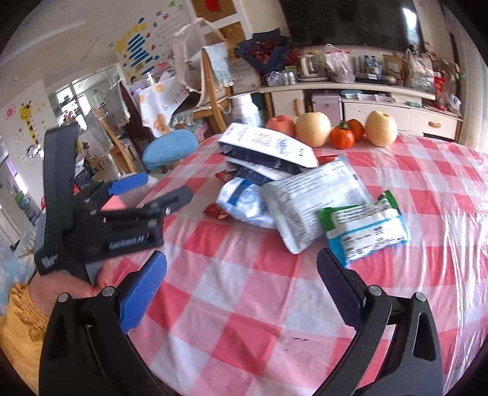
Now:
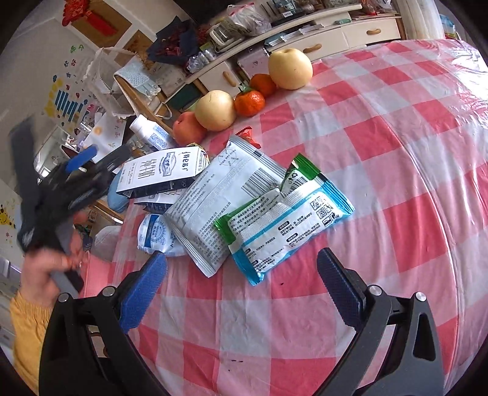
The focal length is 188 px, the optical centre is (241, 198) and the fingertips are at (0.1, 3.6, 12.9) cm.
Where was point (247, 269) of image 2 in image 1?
[338, 254]
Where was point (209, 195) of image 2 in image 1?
[319, 187]
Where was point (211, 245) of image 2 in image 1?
[308, 226]
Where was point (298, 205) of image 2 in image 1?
[389, 219]
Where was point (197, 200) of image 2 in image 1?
[307, 186]
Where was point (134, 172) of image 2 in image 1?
[246, 135]
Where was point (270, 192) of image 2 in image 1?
[370, 205]
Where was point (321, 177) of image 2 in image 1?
[398, 211]
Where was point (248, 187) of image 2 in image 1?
[348, 196]
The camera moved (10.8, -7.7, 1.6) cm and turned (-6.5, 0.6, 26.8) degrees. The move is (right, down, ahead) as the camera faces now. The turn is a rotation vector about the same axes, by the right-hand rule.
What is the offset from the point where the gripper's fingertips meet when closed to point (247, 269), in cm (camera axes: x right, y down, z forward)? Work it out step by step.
Match in image 1: (338, 254)
Lens distortion: too large to triangulate
Depth ≈ 16.2 cm
Right of the camera ≈ 0.6 cm
Down from the camera ≈ 6.4 cm
From the fingertips = (right, down, depth) − fingertips = (0.6, 6.4, 16.2) − (0.1, 3.6, 12.9) = (0.5, 2.8, 3.3) cm
Between the fingers? no
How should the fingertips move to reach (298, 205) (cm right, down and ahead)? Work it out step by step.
Match in image 1: (389, 219)
Lens distortion: too large to triangulate
Depth ≈ 14.5 cm
Right of the camera ≈ 4.6 cm
Down from the camera ≈ 0.5 cm
From the fingertips = (right, down, depth) − fingertips = (4.6, 0.5, 14.5) − (0.1, 3.6, 12.9) = (4.5, -3.1, 1.6) cm
Between the fingers? no
